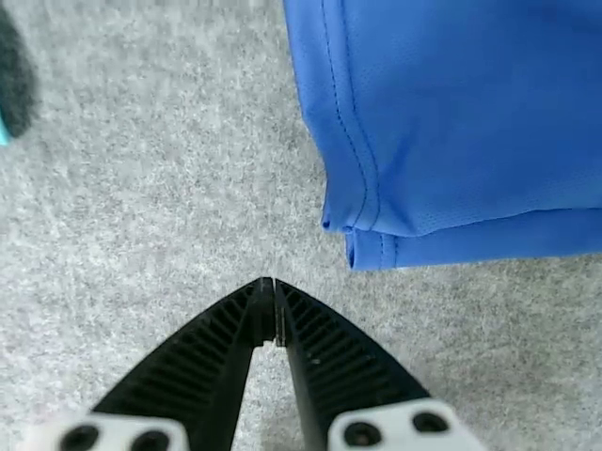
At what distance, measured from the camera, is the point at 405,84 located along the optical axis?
0.151 m

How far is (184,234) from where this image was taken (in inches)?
6.95

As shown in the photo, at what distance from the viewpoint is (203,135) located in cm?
16.0

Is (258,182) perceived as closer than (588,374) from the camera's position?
Yes

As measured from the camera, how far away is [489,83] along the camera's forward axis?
150 millimetres

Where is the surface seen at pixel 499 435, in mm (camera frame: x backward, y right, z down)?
(-218, 107, 109)

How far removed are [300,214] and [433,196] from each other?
51 millimetres

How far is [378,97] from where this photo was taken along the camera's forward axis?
15.3 centimetres

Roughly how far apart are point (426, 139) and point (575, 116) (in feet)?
0.171

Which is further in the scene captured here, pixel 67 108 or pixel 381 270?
pixel 381 270

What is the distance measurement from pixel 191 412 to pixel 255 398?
13.9 centimetres

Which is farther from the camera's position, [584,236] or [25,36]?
[584,236]

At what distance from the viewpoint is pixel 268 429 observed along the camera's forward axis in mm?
216

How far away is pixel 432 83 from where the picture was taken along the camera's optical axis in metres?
0.151

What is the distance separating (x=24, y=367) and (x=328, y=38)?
201mm

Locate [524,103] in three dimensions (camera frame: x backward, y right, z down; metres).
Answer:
(-0.152, 0.083, -0.041)

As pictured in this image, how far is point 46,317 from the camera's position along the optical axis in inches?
7.60
